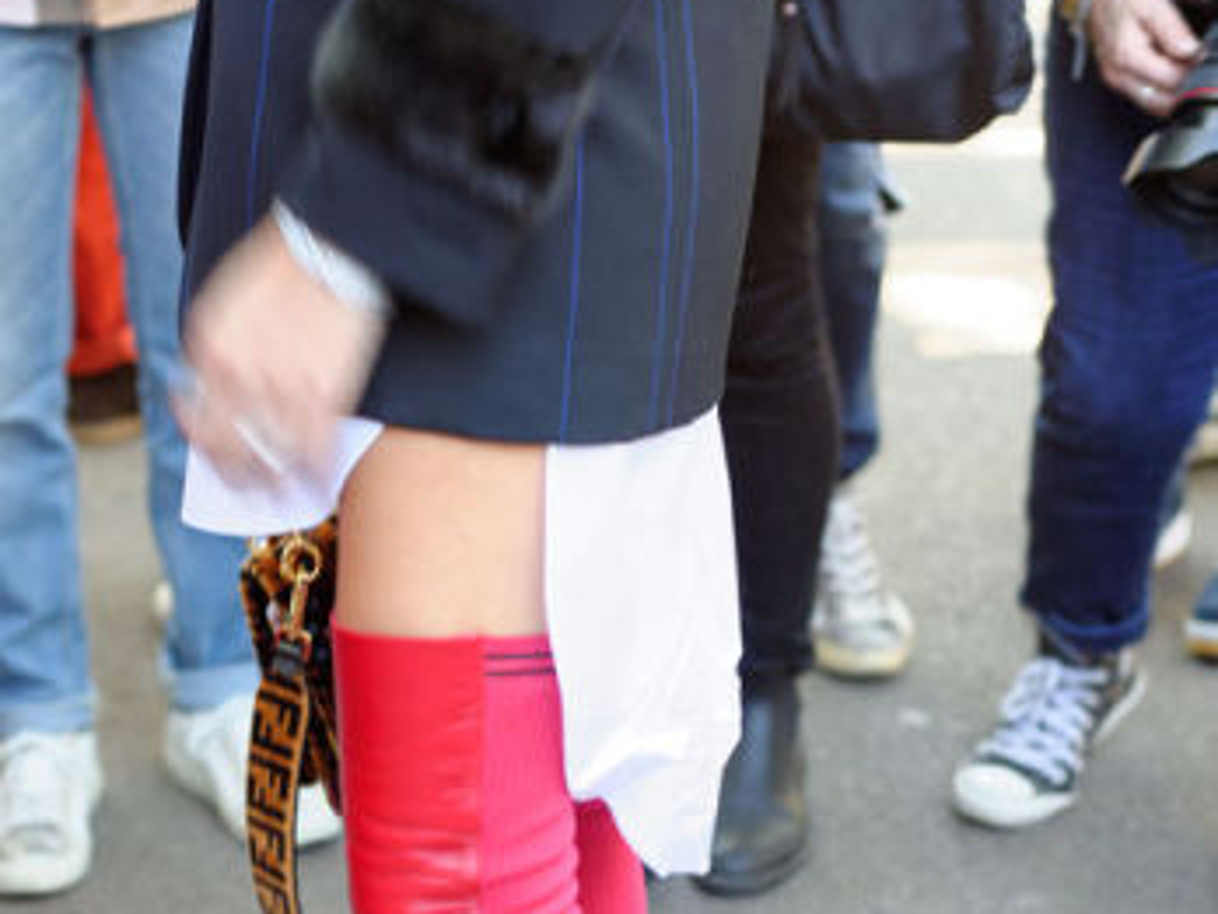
**Question:** Which sits in front relative to the camera, the gray sneaker seen at (855, 600) or the black fur cuff seen at (449, 89)?
(A) the black fur cuff (B) the gray sneaker
**Answer:** A

**Question:** Tell me the distance from the viewpoint to the black sneaker seen at (1044, 737).
(A) 13.98 m (B) 6.97 m (C) 1.74 m (D) 3.48 m
**Answer:** D

**Question:** How much more remote from the camera is the denim trouser leg seen at (1, 327) than pixel (386, 674)?
(A) 2.15 m (B) 4.18 m (C) 1.11 m (D) 8.14 m
**Answer:** C

**Question:** How far from the camera would you say pixel (691, 569) is?
(A) 7.01 m (B) 3.32 m (C) 2.29 m (D) 4.83 m
**Answer:** C

